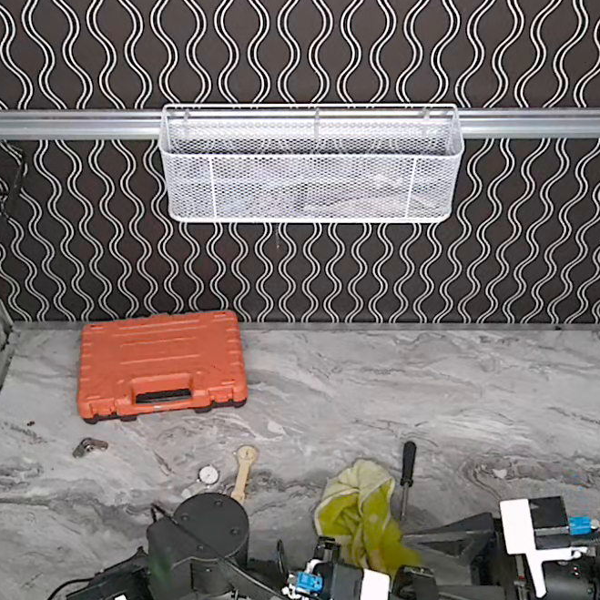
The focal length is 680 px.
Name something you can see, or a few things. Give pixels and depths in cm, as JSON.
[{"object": "red plastic tool case", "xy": [192, 362], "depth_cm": 111.7}]
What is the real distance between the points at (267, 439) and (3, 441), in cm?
41.7
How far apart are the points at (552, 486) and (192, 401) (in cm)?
56.6
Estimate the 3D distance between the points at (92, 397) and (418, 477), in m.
0.521
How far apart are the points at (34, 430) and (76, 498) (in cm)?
15.7
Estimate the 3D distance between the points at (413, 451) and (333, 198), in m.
0.401
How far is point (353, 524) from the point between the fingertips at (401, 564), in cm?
38.3
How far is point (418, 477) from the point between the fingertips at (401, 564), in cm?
47.4
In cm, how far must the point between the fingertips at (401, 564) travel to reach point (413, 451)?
49.5
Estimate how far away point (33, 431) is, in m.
1.094
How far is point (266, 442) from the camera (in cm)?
108.3
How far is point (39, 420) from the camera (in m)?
1.105
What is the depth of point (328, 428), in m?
1.097
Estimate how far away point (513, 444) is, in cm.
107.4
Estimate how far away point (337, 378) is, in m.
1.162
